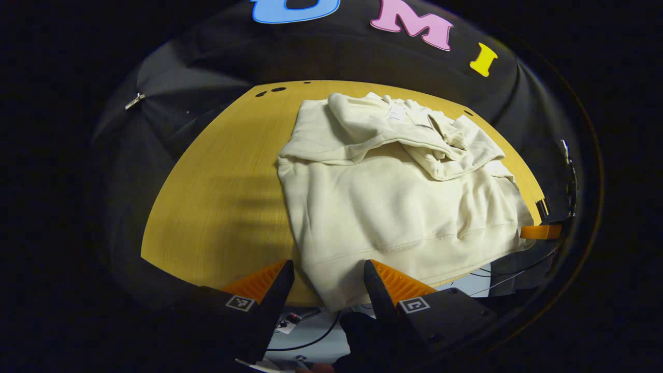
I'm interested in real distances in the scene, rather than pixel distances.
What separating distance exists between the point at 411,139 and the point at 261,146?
0.237 meters

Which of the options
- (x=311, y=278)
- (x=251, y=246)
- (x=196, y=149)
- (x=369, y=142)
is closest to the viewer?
(x=311, y=278)

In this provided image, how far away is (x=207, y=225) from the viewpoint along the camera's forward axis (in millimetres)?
169

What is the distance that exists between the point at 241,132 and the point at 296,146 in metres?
0.178

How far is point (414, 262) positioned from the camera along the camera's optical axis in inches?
5.31

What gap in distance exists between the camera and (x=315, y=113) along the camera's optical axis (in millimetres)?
314

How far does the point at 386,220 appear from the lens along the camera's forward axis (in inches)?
6.31

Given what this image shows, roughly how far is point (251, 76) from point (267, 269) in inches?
30.03

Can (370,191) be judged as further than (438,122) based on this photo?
No

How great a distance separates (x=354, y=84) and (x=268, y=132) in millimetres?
479

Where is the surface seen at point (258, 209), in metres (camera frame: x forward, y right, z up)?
(0.187, -0.087, -0.027)

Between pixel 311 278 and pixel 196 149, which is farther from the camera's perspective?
pixel 196 149

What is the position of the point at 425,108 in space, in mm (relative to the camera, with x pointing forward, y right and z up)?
(375, 282, 275)

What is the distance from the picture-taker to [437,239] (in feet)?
0.481

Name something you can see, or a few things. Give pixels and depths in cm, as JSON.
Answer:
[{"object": "garment", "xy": [393, 207], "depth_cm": 16.3}]

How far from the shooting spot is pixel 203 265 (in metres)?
0.135

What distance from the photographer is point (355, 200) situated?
0.581 feet

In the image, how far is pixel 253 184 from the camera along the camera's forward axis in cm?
21.1
